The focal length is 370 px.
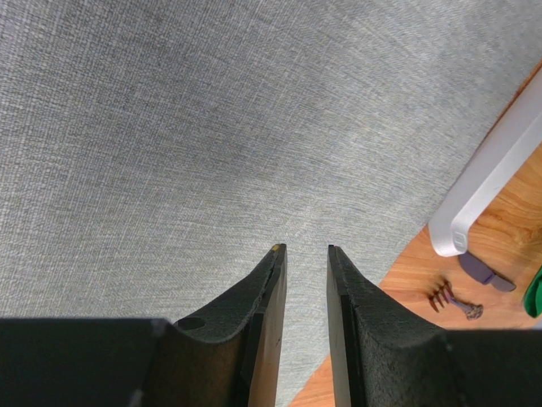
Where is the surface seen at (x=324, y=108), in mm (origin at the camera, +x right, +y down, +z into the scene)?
(24, -43, 165)

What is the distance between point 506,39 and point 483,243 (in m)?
0.207

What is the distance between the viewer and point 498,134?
0.232m

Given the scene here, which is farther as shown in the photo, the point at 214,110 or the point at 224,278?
the point at 224,278

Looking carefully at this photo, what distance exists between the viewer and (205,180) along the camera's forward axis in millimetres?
160

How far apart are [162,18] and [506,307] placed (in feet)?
1.870

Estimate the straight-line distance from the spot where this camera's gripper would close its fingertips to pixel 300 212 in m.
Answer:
0.050

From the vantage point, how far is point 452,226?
0.252 metres

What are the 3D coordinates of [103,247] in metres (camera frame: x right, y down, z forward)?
(-0.069, 0.018, 0.158)

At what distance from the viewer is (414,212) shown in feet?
0.804

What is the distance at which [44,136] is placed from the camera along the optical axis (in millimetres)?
125

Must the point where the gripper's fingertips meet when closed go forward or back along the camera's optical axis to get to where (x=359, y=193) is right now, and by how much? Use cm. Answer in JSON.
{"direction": "forward", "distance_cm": 6.0}

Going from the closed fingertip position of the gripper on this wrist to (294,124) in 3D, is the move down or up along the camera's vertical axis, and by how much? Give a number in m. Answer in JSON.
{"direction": "up", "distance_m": 0.055}

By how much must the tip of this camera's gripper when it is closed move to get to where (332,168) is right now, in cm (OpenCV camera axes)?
(1.8, -3.9, 4.0)

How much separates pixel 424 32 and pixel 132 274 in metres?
0.175

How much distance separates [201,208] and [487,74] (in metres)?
0.175

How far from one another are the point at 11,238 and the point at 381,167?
0.564ft

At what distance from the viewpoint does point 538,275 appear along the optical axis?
18.56 inches

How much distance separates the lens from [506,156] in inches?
9.11

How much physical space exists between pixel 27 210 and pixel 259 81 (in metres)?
0.095

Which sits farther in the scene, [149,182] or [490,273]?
[490,273]

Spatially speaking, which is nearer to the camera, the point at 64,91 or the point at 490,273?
the point at 64,91

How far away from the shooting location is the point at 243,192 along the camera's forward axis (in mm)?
172

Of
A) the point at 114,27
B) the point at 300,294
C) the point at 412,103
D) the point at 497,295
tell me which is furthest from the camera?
the point at 497,295

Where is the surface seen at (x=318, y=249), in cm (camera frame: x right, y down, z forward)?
(3.0, 2.8, 22.2)

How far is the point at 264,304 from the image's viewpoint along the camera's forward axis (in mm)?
87

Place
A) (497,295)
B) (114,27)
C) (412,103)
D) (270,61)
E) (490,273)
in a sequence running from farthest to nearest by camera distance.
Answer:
(497,295) > (490,273) > (412,103) > (270,61) > (114,27)
